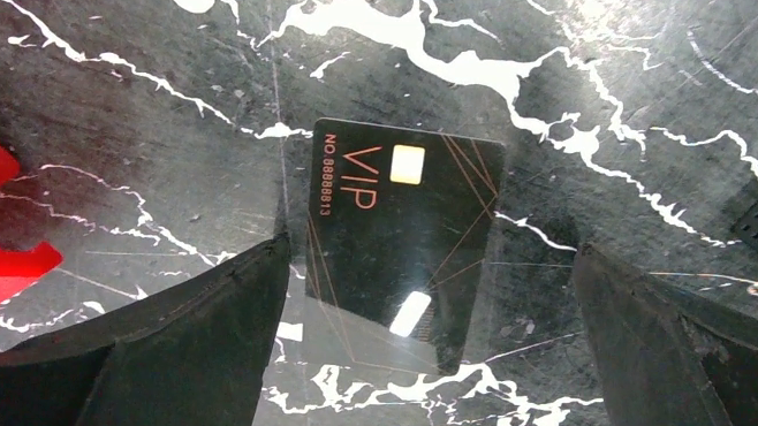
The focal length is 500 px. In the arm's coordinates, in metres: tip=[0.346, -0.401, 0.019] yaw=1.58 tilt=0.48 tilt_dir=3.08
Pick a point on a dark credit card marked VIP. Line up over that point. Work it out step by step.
Dark credit card marked VIP: at (407, 182)
Spot straight below the gripper: (428, 247)
Offset right in the picture: about -0.006 m
Offset up in the picture: about 0.021 m
Picture right, in the arm's axes = (cos(yaw), sin(yaw)) = (cos(1.58), sin(1.58)) = (-0.009, 1.000)
Picture up, in the arm's axes = (-sin(yaw), cos(yaw)) = (-1.000, -0.009)
Move = offset right * picture right + offset up * picture up = -0.006 * (-0.009, 1.000) + 0.021 * (-1.000, -0.009) = (-0.021, -0.006) m
New position = tip + move = (0.346, -0.401) + (-0.021, -0.006) = (0.325, -0.407) m
Distance to move = sqrt((-0.021)^2 + (-0.006)^2) = 0.022 m
Lined up before the move (within 0.02 m)? 0.022 >= 0.02, so no
